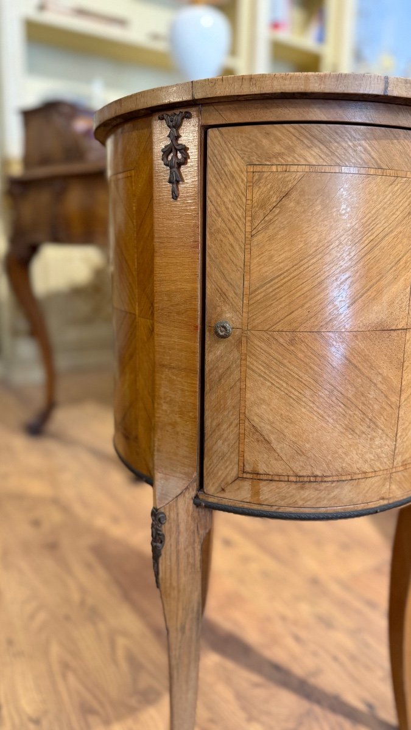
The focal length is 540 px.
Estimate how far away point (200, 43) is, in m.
1.39
